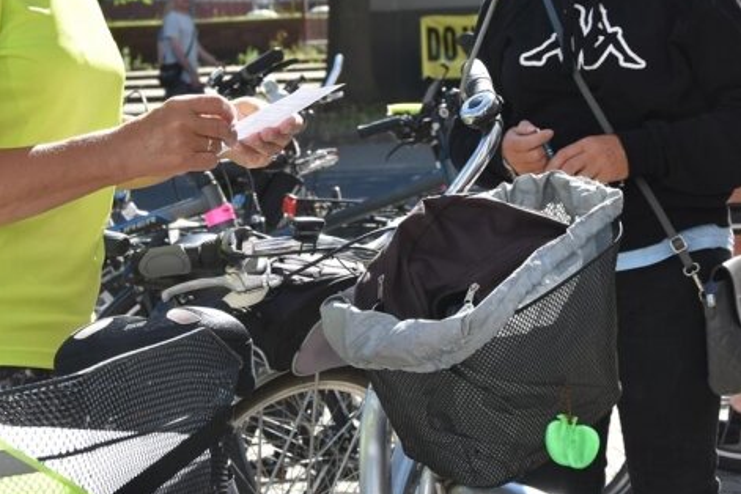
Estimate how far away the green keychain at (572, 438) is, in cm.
247.1
